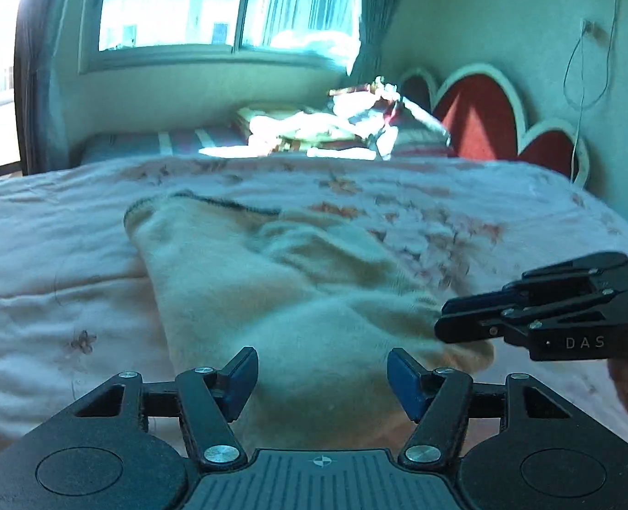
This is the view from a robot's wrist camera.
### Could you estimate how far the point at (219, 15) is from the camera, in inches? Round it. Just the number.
65

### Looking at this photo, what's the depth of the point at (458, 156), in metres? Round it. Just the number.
1.88

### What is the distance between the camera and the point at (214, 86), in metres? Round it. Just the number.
1.75

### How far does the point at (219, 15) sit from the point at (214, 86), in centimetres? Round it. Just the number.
49

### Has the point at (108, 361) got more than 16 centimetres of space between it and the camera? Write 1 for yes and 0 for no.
1

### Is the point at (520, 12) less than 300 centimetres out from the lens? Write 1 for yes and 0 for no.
1

